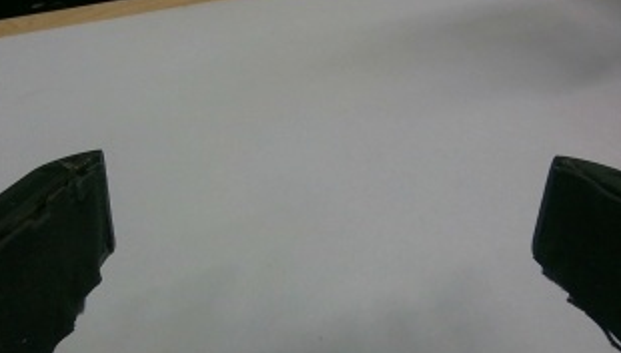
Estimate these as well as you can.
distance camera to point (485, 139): 252 millimeters
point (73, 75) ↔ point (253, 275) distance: 214 millimeters
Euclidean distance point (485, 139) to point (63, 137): 244 millimeters
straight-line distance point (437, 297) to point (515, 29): 270 millimeters
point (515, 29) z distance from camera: 356 millimeters
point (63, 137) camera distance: 244 millimeters
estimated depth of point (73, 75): 294 millimeters
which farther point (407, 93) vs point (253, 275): point (407, 93)
